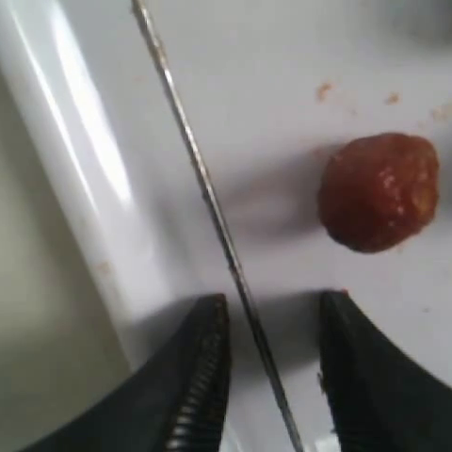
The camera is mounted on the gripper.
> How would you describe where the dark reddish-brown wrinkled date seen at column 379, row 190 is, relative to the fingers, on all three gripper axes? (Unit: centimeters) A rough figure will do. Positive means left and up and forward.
(-2, +4, -2)
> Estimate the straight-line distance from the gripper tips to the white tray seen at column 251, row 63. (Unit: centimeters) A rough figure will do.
7
